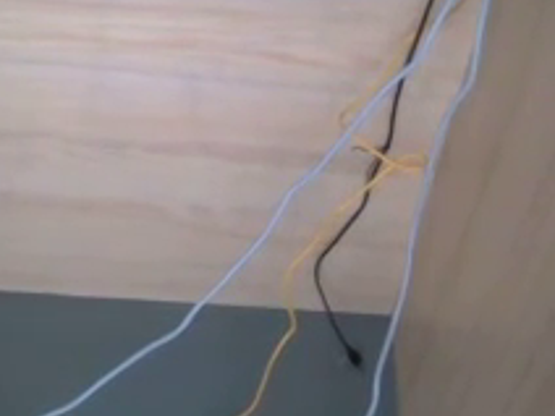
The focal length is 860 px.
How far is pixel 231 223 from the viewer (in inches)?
46.38

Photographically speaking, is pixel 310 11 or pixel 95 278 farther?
pixel 95 278

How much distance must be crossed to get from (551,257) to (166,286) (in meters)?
0.693

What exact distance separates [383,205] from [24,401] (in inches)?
21.17

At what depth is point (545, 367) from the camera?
0.690 meters

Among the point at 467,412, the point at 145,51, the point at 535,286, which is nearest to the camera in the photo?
the point at 535,286

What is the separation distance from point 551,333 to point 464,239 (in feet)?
0.843

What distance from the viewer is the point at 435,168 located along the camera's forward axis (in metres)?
1.071

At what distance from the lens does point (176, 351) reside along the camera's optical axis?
4.049 feet

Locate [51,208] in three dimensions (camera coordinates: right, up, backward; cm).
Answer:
(-29.5, -0.2, -116.6)

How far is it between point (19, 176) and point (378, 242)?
1.543 feet

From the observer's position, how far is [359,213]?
3.750 ft

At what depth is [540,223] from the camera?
2.375ft

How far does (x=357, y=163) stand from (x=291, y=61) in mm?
168

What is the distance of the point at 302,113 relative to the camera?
3.403 ft

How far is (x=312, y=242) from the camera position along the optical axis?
1.191 meters

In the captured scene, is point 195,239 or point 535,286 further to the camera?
point 195,239

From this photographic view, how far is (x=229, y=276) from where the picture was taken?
1248 millimetres

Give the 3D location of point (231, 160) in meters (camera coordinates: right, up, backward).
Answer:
(-0.055, 0.055, -1.095)

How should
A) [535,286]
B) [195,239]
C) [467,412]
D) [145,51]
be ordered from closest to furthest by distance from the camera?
[535,286], [467,412], [145,51], [195,239]

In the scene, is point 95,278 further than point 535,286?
Yes

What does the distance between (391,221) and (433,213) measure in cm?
8.3

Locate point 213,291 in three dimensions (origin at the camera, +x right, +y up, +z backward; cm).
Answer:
(-9.0, -12.2, -127.2)
